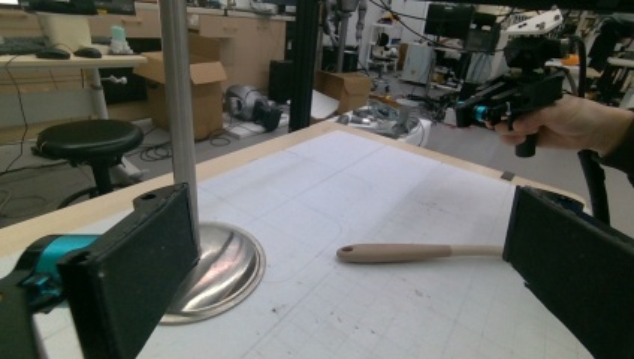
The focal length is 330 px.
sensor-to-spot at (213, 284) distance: 12.2 inches
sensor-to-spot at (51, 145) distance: 40.4 inches
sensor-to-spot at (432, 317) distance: 12.2 inches
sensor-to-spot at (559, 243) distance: 3.0 inches
